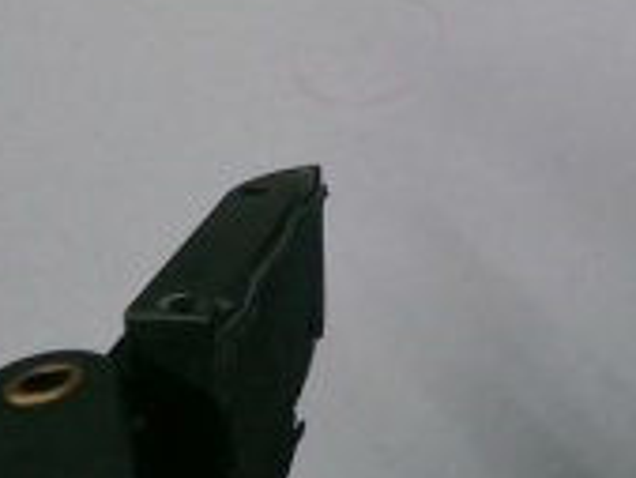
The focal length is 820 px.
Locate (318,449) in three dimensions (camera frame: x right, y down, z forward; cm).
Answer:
(0.1, 3.8, 15.5)

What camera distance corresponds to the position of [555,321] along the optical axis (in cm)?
15.3

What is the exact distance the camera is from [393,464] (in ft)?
0.490

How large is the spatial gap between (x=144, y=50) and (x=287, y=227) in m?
0.154

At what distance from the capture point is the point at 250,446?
0.076 m

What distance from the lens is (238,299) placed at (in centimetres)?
7.3

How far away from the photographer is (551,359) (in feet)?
0.491

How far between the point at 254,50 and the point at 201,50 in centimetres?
1.5

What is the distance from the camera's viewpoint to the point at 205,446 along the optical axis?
72 millimetres

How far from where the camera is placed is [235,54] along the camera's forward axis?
0.709 ft

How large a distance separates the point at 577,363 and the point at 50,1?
0.184 m

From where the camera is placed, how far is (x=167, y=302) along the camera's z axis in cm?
7.3

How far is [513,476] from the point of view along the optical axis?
0.142 m

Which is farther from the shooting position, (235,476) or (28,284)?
(28,284)

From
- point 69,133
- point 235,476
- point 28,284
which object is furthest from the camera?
point 69,133

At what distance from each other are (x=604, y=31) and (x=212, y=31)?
0.338 feet

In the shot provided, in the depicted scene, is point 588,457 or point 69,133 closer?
point 588,457

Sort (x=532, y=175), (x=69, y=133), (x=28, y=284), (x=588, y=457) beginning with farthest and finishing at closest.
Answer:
(x=69, y=133) > (x=28, y=284) > (x=532, y=175) > (x=588, y=457)

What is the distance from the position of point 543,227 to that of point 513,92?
0.124 ft

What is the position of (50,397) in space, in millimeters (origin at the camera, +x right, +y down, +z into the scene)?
(-20, 12, 70)

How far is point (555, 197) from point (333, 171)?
0.166 feet

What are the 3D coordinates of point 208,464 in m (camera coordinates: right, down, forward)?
(-0.009, 0.019, 0.073)

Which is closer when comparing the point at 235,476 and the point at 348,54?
the point at 235,476
